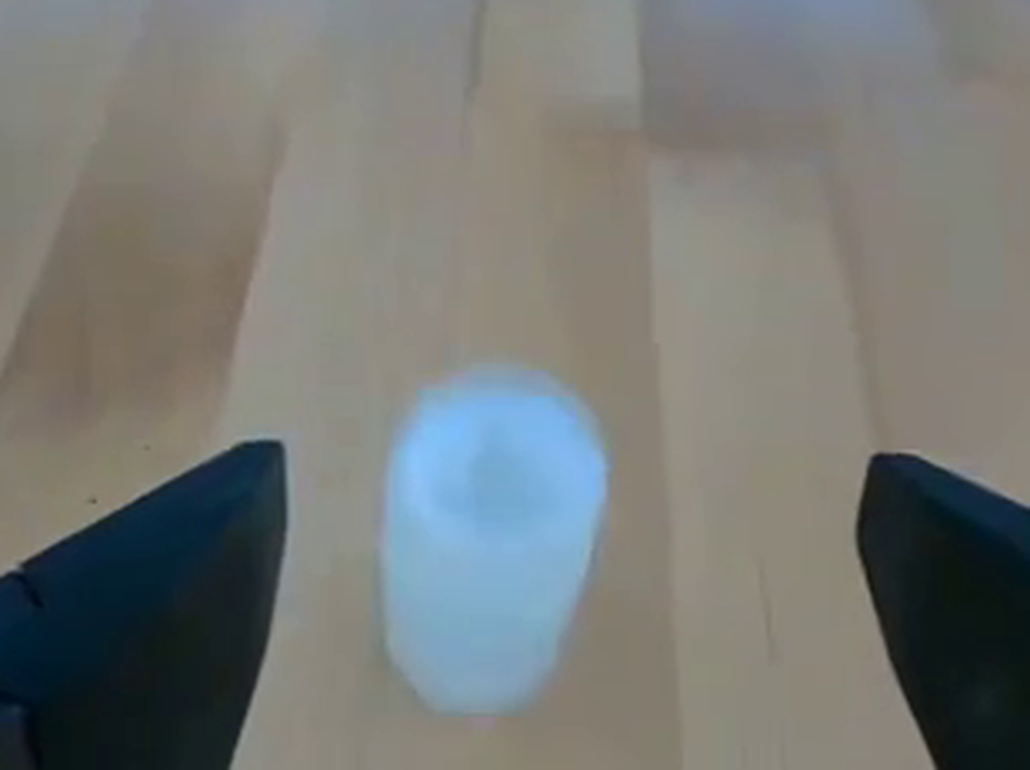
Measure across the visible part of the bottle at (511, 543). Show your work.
True size: about 3.1 cm
Endpoints: (385, 534), (591, 550)
Apparent size = sqrt((591 - 385)^2 + (550 - 534)^2) = 207 px
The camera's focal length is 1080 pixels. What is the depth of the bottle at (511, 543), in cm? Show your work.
Depth = focal length * true size / apparent size = 1080 * 3.1 / 207 = 16.2 cm
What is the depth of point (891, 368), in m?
0.246
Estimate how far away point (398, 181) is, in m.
0.272
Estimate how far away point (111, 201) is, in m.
0.261
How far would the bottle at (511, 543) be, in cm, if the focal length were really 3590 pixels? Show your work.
Depth = focal length * true size / apparent size = 3590 * 3.1 / 207 = 53.8 cm
